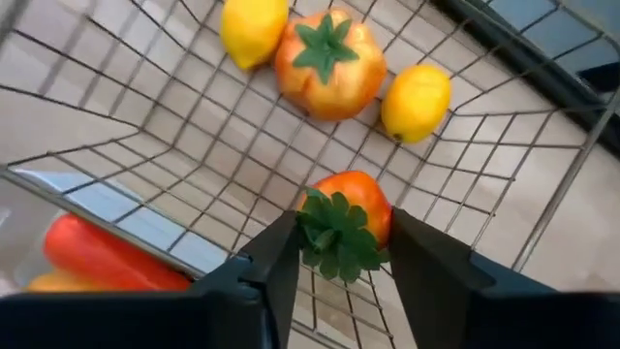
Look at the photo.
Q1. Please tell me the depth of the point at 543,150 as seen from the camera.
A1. 0.295 metres

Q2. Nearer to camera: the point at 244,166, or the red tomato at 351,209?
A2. the red tomato at 351,209

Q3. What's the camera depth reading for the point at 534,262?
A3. 0.301 metres

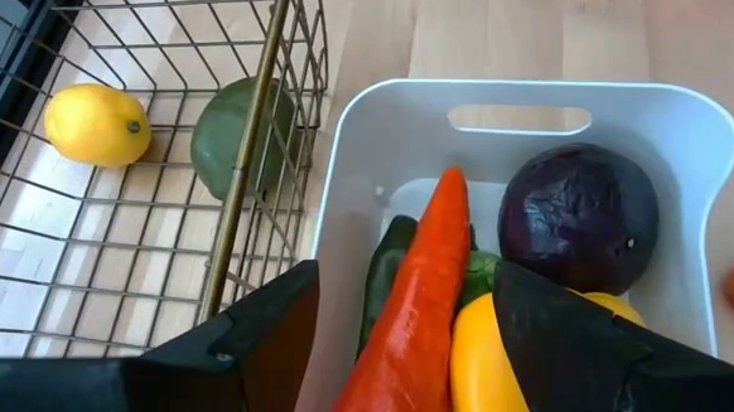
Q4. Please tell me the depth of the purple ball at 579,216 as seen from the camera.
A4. 0.150 metres

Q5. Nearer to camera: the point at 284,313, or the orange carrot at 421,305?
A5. the point at 284,313

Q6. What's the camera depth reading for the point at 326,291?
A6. 0.152 metres

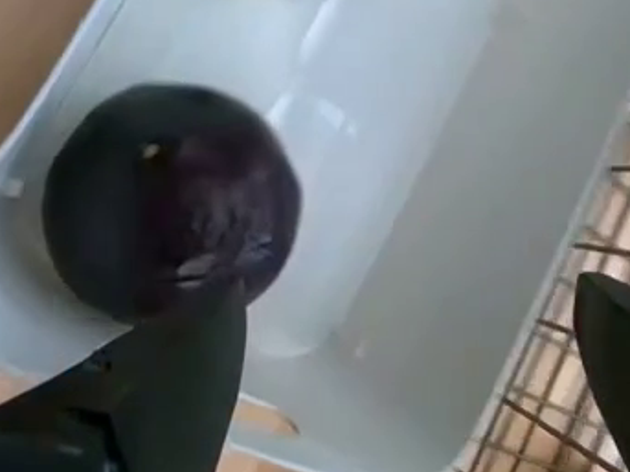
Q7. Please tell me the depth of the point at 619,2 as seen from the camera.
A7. 0.188 metres

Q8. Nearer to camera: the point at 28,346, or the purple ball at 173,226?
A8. the point at 28,346

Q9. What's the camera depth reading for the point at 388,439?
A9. 0.173 metres

